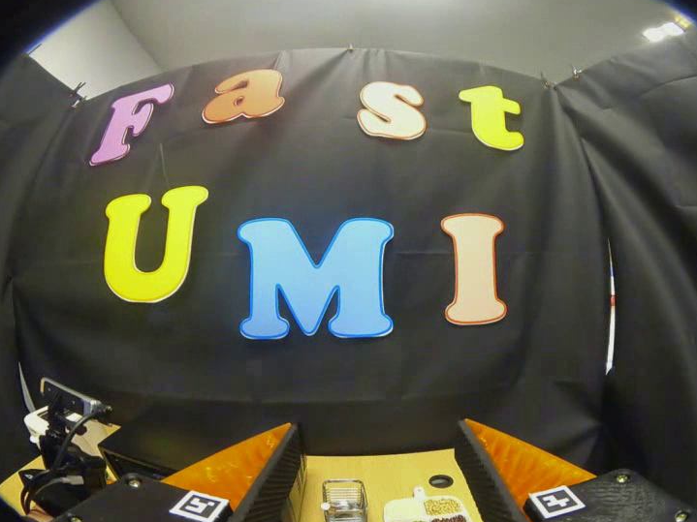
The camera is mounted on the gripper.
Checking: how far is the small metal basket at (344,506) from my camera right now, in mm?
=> 382
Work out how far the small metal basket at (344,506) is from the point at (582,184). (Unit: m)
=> 1.070
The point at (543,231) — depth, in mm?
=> 723
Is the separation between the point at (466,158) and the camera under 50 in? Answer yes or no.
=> yes
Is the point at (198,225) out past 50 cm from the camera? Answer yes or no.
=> yes
